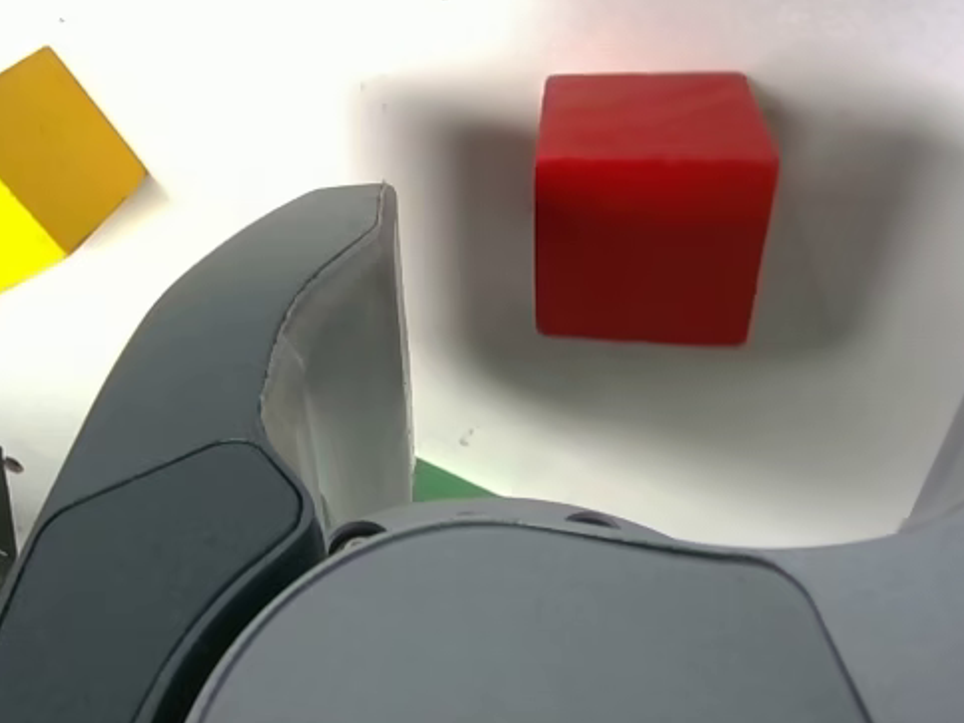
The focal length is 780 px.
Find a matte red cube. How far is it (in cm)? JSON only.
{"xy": [656, 168], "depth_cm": 13.3}
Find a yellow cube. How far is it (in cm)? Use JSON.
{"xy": [8, 178], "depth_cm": 16.9}
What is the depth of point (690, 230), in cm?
13.8
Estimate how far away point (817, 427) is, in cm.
20.3
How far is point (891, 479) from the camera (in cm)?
20.7
